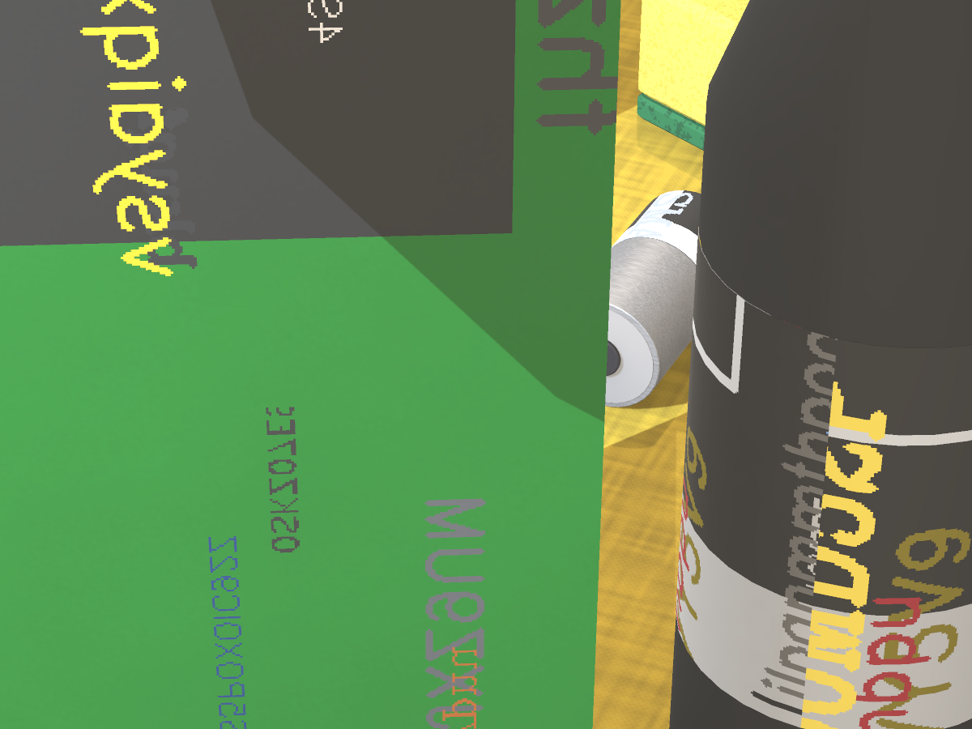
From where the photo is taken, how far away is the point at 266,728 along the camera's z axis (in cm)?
38.1

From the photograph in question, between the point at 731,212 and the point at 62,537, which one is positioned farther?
the point at 731,212

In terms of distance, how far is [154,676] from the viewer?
1.230ft

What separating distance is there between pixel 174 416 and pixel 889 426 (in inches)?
4.58

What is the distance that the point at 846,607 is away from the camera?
0.433 metres

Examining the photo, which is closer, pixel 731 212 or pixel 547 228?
pixel 547 228

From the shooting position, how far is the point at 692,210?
60.8 centimetres

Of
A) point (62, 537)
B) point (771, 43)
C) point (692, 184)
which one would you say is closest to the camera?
point (62, 537)

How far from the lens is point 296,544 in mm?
364

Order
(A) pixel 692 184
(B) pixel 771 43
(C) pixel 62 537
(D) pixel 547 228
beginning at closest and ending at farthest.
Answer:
(D) pixel 547 228 < (C) pixel 62 537 < (B) pixel 771 43 < (A) pixel 692 184

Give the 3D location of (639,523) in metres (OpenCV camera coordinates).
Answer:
(0.031, 0.032, 0.559)

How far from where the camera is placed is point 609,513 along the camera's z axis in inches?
22.11

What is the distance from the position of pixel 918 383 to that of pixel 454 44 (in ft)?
0.377

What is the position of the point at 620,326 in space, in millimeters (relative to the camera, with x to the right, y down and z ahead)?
(28, -8, 579)

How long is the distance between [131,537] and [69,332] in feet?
0.106

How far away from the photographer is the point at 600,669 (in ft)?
1.713

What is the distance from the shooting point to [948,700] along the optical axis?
44.6cm

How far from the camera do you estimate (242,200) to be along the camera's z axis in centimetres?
33.4

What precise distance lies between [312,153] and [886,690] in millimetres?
159

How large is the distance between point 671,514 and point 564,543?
197 mm

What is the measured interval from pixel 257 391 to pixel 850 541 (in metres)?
0.116

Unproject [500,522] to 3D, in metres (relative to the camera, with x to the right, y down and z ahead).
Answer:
(0.002, 0.020, 0.364)
